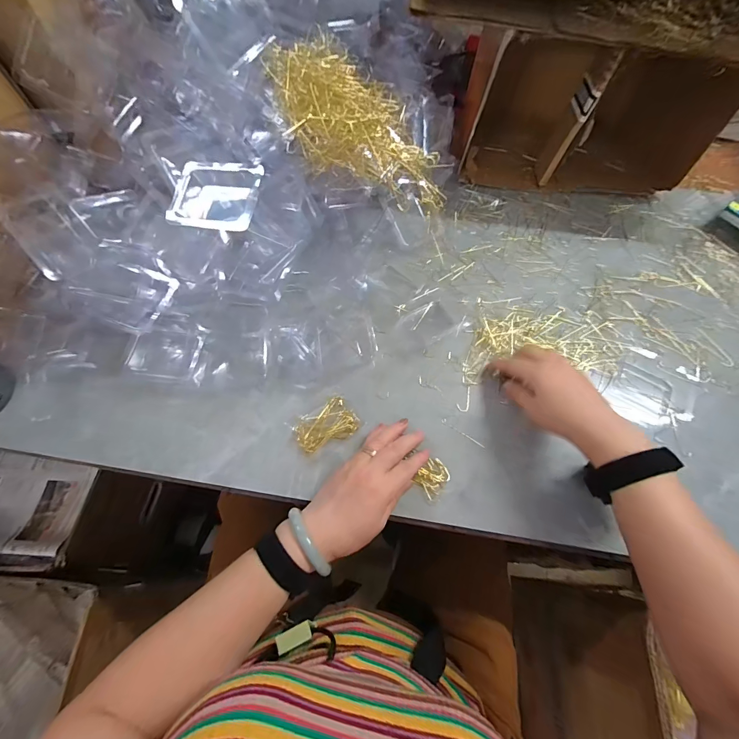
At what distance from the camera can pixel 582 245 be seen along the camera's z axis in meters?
0.561

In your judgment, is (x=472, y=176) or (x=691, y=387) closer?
(x=691, y=387)

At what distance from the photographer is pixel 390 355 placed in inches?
18.15

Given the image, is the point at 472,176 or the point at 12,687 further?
the point at 12,687

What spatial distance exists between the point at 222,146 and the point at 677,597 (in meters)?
0.613

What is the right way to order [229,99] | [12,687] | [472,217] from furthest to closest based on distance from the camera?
1. [12,687]
2. [472,217]
3. [229,99]

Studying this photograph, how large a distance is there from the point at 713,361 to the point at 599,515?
0.292 meters

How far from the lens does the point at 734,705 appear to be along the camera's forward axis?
22.4 cm

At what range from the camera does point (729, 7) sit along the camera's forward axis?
41.9cm

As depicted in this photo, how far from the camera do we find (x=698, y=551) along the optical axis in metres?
0.259

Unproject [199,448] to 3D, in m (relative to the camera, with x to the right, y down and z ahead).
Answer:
(-0.195, 0.090, 0.406)

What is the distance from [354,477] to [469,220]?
447mm

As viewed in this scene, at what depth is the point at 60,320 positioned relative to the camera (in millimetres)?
428

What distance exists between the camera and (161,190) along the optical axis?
0.390 m

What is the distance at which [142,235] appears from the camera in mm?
414

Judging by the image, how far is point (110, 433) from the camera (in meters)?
0.406

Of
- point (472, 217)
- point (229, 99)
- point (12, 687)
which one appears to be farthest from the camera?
point (12, 687)

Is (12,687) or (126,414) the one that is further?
(12,687)

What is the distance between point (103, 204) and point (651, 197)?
839mm

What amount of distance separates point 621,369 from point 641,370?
2.7 centimetres

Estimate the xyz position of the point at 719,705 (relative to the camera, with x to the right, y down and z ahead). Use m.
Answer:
(0.226, 0.217, 0.229)

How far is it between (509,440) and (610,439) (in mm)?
117

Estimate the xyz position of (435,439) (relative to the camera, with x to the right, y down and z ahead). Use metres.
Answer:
(0.077, 0.080, 0.411)
